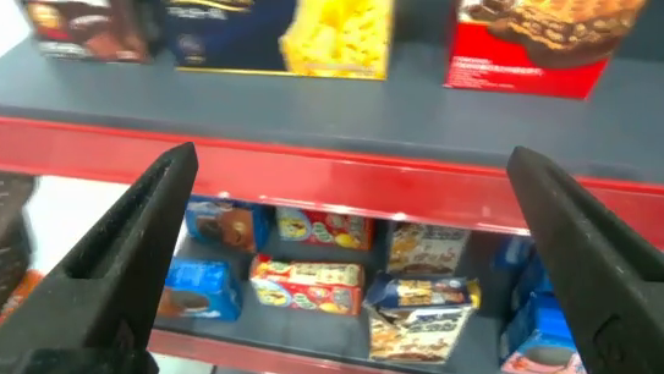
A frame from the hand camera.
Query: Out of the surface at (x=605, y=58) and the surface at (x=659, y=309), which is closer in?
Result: the surface at (x=659, y=309)
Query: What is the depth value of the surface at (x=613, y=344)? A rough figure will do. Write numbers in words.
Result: eight centimetres
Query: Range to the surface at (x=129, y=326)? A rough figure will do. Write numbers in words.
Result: eight centimetres
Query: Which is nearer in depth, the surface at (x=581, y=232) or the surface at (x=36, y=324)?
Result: the surface at (x=36, y=324)
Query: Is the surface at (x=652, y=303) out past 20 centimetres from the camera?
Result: no
